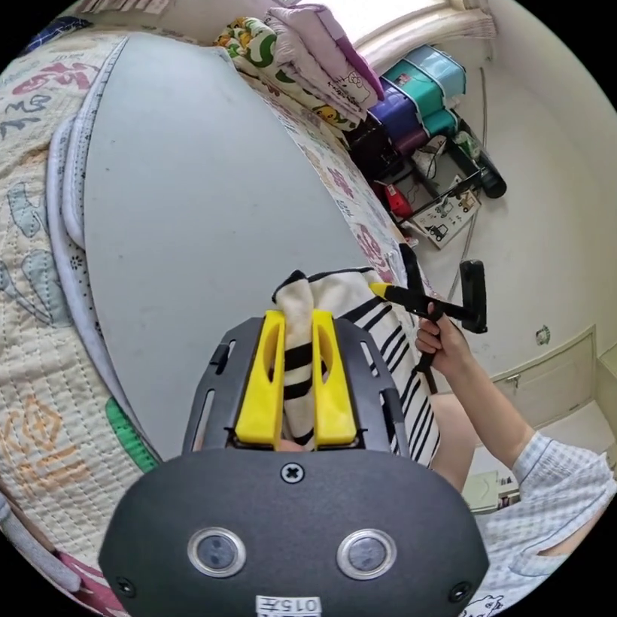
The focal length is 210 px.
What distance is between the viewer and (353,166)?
3.788ft

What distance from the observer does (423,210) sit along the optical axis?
1.83 metres

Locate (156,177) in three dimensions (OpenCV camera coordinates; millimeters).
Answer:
(-151, -132, 154)

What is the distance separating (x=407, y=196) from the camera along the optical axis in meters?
2.16

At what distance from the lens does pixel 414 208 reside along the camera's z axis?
2123 mm

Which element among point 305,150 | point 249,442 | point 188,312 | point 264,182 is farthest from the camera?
point 305,150

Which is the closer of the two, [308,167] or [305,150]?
[308,167]

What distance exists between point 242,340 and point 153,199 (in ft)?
0.56

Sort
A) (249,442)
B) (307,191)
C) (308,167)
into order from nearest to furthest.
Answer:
(249,442) → (307,191) → (308,167)

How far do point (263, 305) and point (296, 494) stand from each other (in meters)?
0.17

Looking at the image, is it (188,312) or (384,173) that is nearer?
(188,312)

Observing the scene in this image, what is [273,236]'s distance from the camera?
25.9cm

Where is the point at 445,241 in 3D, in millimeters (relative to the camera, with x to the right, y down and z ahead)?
(1582, -762, 2067)

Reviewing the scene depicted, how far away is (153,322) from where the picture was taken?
0.399ft

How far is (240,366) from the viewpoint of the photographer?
8.2 cm

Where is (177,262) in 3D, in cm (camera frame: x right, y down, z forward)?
(-10.7, -3.8, 15.1)

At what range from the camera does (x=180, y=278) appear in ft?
0.49

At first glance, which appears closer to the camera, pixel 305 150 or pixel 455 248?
pixel 305 150

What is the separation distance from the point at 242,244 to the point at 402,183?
269.5cm

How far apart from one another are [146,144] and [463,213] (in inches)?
106.21

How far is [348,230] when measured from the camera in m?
0.48

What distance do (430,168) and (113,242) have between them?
244.1cm

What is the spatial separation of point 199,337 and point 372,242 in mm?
650
